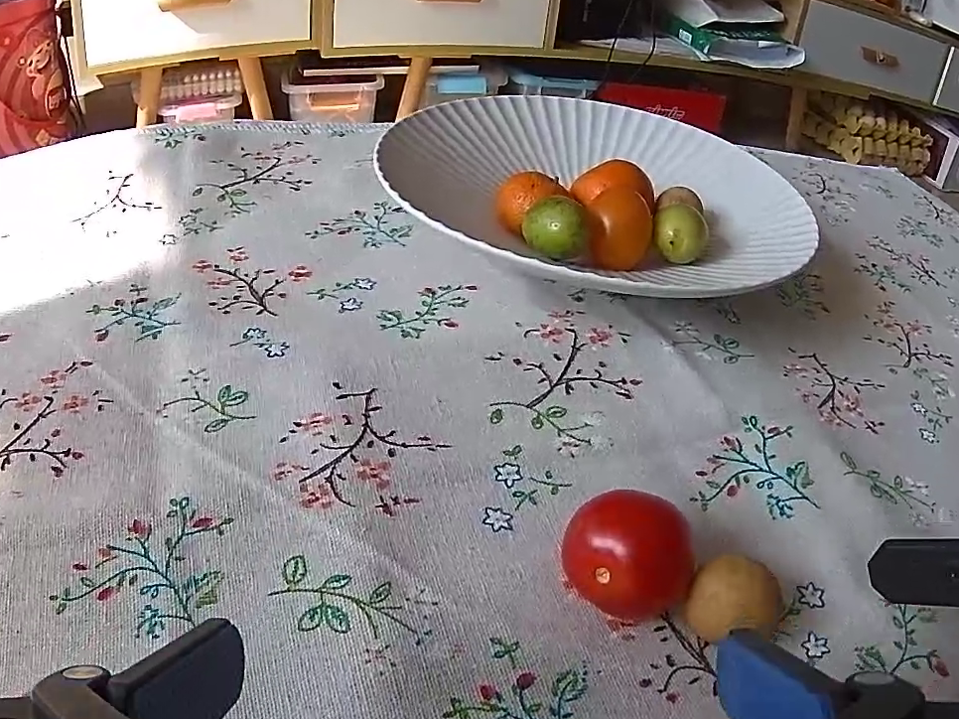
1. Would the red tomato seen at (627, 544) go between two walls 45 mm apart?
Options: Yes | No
Yes
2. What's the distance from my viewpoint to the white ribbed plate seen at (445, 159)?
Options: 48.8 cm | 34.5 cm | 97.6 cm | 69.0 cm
34.5 cm
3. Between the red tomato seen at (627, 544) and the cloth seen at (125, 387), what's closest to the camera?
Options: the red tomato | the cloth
the red tomato
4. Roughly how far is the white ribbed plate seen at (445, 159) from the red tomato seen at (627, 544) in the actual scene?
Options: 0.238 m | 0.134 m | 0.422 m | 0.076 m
0.238 m
